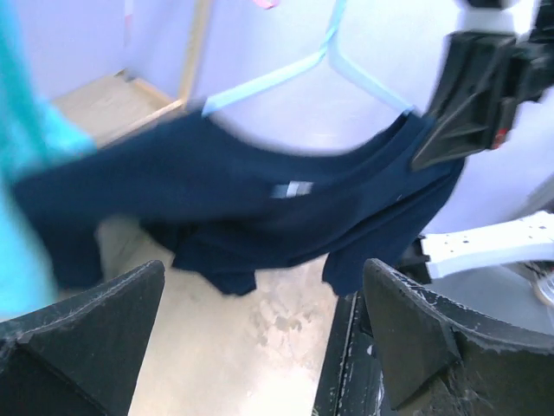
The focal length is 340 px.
Compared with the fingertips, the cloth at pixel 237,208 sits off to the side by 3 centimeters left.
